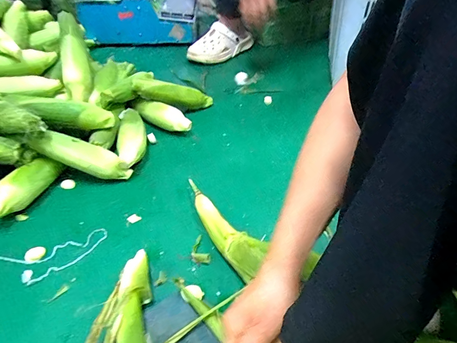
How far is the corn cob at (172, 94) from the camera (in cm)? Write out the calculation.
Edges: (132, 85), (213, 103)
Actual size ≈ 21.9 cm
Size in the image = sqrt((213 - 132)^2 + (103 - 85)^2) = 83 px
Focal length ≈ 320 px
Distance = focal length * actual size / size in the image = 320 * 21.9 / 83 = 84.4 cm
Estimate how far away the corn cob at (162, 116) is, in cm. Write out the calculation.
Edges: (132, 103), (191, 128)
Actual size ≈ 15.9 cm
Size in the image = sqrt((191 - 132)^2 + (128 - 103)^2) = 64 px
Distance = focal length * actual size / size in the image = 320 * 15.9 / 64 = 79.5 cm
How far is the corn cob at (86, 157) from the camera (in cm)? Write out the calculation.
Edges: (31, 137), (130, 176)
Actual size ≈ 20.9 cm
Size in the image = sqrt((130 - 31)^2 + (176 - 137)^2) = 106 px
Distance = focal length * actual size / size in the image = 320 * 20.9 / 106 = 63.1 cm
